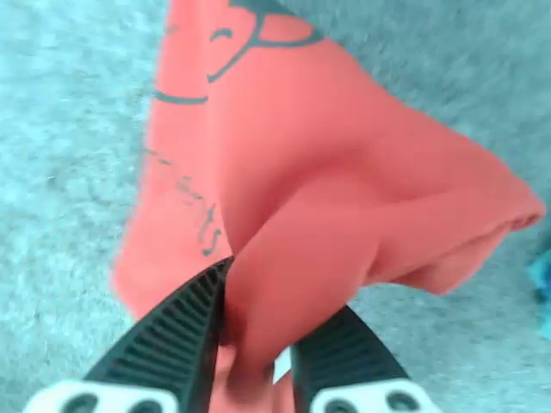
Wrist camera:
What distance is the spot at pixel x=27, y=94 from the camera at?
196 mm

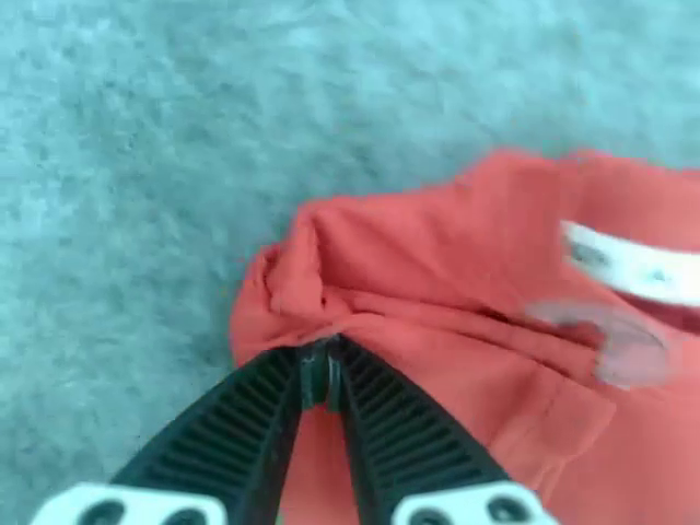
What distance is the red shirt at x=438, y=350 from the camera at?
118 mm

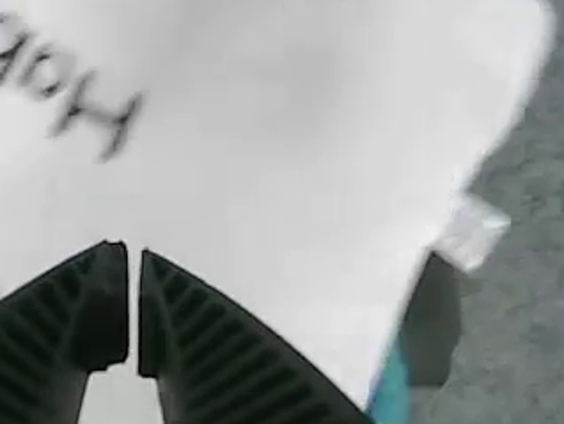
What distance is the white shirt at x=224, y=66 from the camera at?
203 mm

